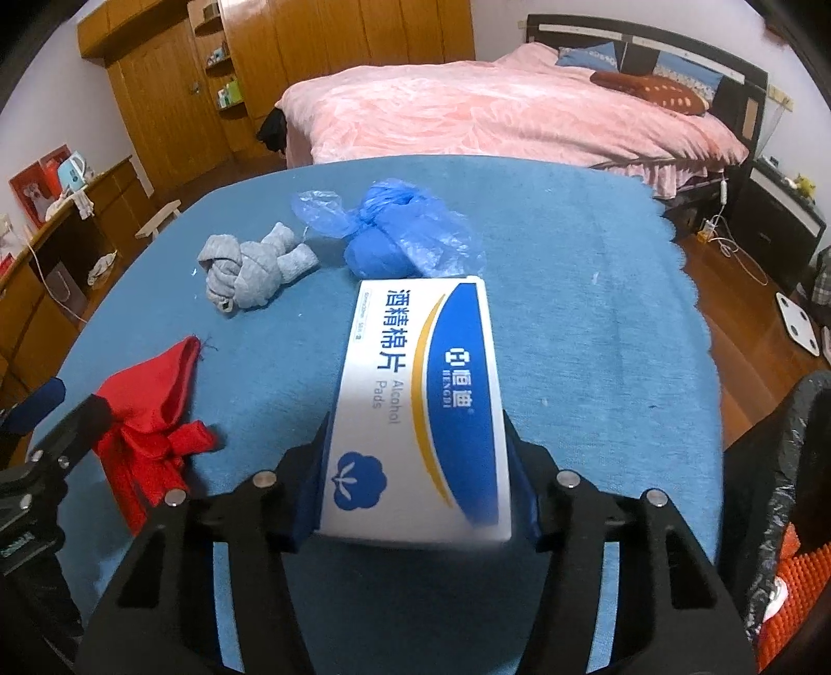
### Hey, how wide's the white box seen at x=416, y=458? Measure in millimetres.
53

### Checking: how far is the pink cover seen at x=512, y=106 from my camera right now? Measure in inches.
18

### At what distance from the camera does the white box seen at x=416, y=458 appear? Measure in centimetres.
9

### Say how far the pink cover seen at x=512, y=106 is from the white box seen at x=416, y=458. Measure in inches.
24

